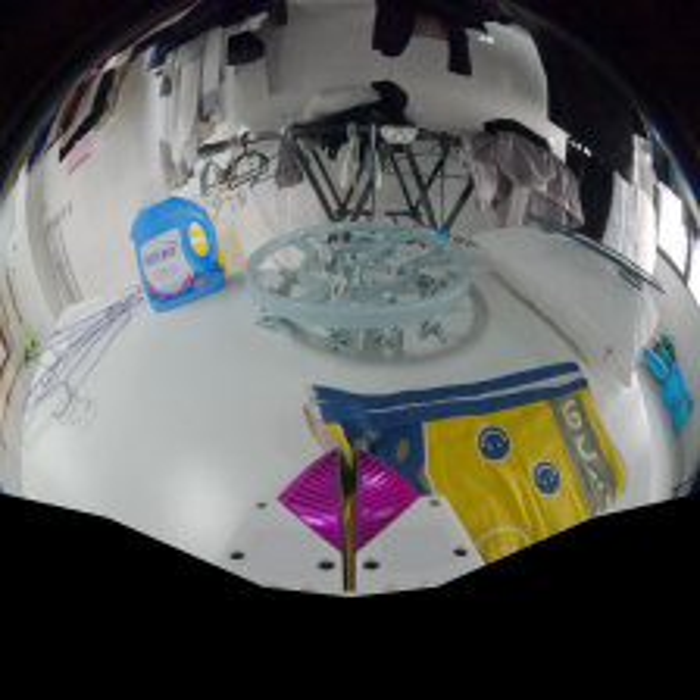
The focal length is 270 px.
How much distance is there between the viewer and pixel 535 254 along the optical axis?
32.6 cm

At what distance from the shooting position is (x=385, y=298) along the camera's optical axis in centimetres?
32.9

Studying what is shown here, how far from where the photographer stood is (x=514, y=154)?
637 mm

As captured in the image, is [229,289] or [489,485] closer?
[489,485]

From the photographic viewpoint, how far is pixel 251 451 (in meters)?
0.222

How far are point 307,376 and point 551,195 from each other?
3.607 ft

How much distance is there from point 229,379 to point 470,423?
25.7cm

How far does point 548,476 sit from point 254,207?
1669 millimetres

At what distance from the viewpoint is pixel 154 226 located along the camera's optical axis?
1.016ft

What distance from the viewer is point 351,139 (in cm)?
71.7

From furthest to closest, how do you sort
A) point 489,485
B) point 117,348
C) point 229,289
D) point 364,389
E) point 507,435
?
point 229,289 > point 117,348 > point 364,389 > point 507,435 > point 489,485

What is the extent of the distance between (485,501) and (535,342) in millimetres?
263

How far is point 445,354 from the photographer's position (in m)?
0.318

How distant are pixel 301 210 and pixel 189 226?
1208mm

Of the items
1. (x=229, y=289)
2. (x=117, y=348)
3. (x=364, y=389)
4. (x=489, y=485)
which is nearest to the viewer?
(x=489, y=485)

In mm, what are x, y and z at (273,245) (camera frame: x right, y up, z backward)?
(-130, 175, -426)

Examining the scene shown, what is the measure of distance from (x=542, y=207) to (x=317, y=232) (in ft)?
3.032

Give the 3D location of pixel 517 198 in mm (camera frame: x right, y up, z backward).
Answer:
(605, 546, -737)

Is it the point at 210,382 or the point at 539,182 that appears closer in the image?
the point at 210,382

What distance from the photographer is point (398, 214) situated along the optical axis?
1.302m

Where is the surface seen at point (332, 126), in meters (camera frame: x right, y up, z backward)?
(-0.060, 0.754, -0.693)

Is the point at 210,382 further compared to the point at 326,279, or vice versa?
the point at 326,279

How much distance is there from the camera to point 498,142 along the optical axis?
640mm
